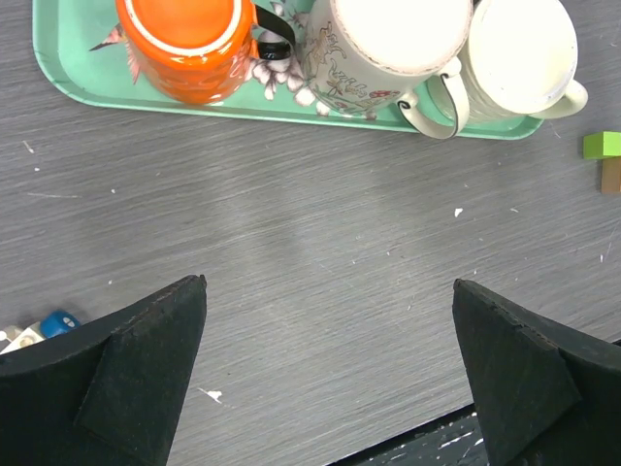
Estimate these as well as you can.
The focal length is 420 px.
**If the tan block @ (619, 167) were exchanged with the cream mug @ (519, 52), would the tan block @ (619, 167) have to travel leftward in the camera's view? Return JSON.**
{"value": "yes"}

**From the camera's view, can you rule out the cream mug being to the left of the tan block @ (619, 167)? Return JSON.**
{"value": "no"}

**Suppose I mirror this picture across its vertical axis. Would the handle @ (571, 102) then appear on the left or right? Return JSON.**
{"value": "left"}

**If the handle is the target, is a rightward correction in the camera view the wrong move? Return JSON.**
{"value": "no"}

